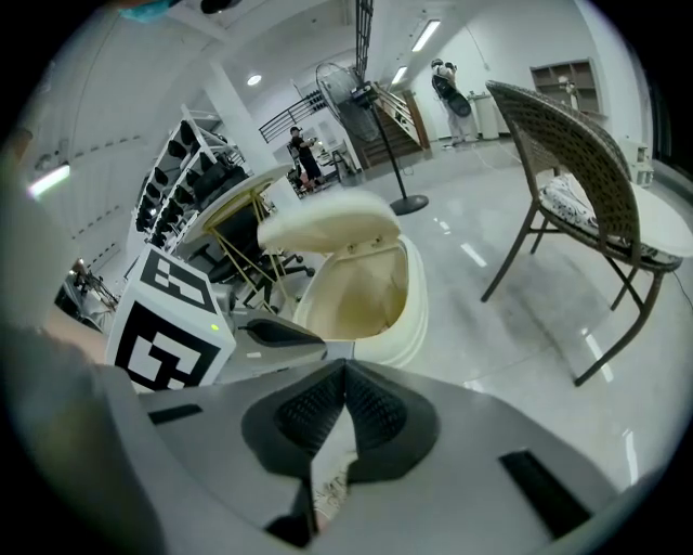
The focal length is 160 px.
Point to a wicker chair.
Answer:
(585, 185)

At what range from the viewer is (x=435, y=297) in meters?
0.646

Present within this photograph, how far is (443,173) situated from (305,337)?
2.217m

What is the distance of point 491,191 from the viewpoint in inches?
41.96

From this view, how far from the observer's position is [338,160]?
117.08 inches

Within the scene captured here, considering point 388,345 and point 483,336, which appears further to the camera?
point 483,336

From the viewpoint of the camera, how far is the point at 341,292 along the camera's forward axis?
1.259 ft

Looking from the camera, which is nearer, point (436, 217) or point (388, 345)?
point (388, 345)

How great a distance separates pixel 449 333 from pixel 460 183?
172.8 centimetres

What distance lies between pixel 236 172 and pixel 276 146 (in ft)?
20.965

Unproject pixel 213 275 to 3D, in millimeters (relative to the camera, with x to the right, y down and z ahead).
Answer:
(-874, -16, 879)

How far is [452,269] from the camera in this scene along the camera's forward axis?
71.3 cm

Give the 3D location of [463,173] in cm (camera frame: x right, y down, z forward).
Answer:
(137.2, -125.0, 152.4)

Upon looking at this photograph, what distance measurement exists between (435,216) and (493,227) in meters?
0.439

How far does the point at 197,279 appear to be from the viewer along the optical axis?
101 mm

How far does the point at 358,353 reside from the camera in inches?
6.97

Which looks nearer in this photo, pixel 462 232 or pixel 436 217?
pixel 462 232

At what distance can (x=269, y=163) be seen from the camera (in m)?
1.507
